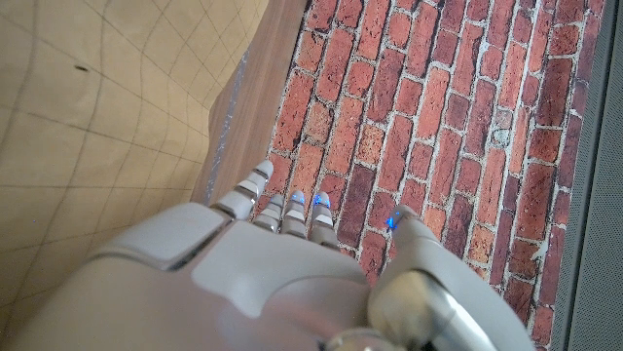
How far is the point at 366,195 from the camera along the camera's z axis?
21.00 inches

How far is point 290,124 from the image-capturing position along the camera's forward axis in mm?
529

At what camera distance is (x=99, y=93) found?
4.05 inches

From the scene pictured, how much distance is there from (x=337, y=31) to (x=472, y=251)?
2.038 ft

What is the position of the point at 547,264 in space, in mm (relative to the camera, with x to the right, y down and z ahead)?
(591, 192, 551)

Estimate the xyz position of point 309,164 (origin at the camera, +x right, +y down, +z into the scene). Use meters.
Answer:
(-0.016, -0.042, 0.527)

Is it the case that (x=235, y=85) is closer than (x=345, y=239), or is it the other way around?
(x=235, y=85)

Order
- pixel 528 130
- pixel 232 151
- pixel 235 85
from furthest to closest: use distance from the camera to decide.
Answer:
pixel 528 130
pixel 232 151
pixel 235 85

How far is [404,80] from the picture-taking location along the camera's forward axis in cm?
55.9

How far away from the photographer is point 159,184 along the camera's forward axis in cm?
16.2

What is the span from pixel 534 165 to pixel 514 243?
20.4 centimetres

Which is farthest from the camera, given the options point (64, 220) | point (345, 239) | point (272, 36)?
point (345, 239)

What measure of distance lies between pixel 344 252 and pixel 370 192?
14.9 centimetres

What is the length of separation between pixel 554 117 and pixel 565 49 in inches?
7.27

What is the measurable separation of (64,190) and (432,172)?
2.015 feet

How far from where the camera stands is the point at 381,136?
1.786 ft

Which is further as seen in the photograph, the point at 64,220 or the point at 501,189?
the point at 501,189

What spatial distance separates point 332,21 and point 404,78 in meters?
0.23

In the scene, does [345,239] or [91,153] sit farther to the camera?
[345,239]

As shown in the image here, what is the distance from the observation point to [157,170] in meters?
0.16

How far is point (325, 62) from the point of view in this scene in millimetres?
545

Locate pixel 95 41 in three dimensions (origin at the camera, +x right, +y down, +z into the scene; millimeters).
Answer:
(-100, -59, 99)

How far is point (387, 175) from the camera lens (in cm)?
54.0
